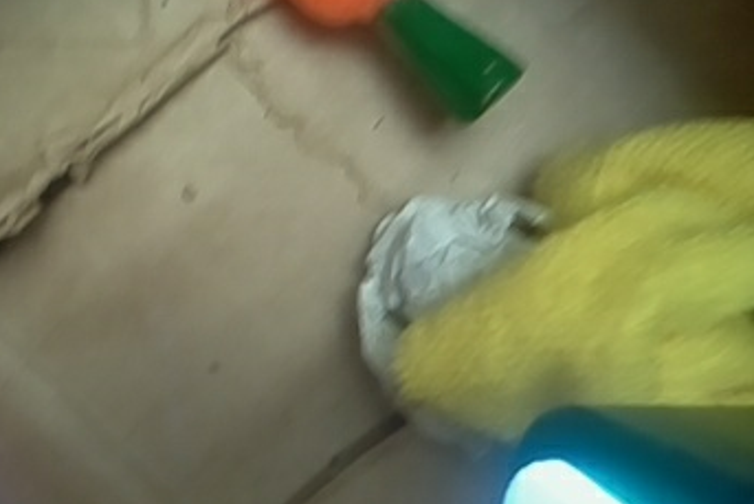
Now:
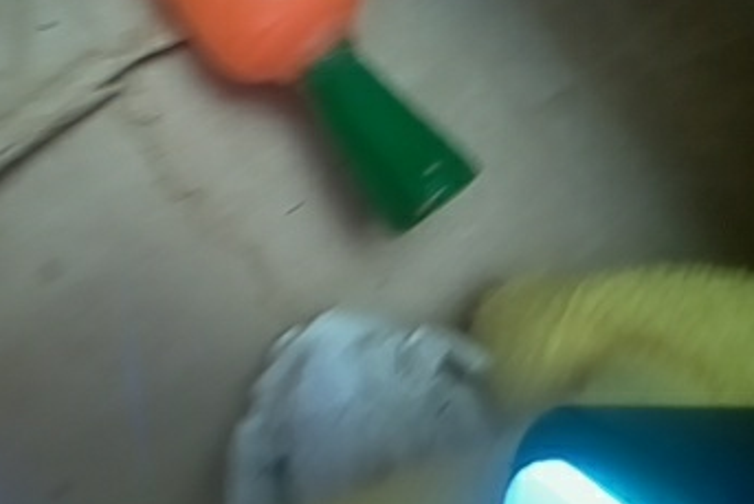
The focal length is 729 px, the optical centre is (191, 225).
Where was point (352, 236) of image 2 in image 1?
[428, 137]
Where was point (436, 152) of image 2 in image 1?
[490, 57]
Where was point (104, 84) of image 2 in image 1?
[218, 40]
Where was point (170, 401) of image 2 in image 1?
[295, 286]
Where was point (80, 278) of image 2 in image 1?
[214, 195]
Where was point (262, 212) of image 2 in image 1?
[352, 129]
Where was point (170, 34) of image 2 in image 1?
out of view
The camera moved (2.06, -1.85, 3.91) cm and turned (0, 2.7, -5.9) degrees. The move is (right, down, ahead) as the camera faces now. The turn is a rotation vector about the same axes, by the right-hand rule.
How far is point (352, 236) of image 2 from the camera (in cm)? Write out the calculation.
In image 1: (428, 137)
Lens distortion: small
With the camera's turn undone = (428, 137) rotated by (0, -2.7, 5.9) degrees = (398, 161)
Disparity in y = 161 - 236 = -75 px
Pixels from centre = 161 - 225 = -64 px
Depth = (focal length * move down - pixels from centre * move ahead) / disparity = (729 * (-1.85) - (-64) * 3.91) / (-75) = (-1348.65 - (-250.24)) / (-75) = -1098.41 / (-75) = 14.6 cm
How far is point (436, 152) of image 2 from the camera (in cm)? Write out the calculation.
In image 1: (490, 57)
Lens distortion: small
With the camera's turn undone = (490, 57) rotated by (0, -2.7, 5.9) degrees = (466, 89)
Disparity in y = 89 - 152 = -63 px
Pixels from centre = 89 - 225 = -136 px
Depth = (focal length * move down - pixels from centre * move ahead) / disparity = (729 * (-1.85) - (-136) * 3.91) / (-63) = (-1348.65 - (-531.76)) / (-63) = -816.89 / (-63) = 13.0 cm
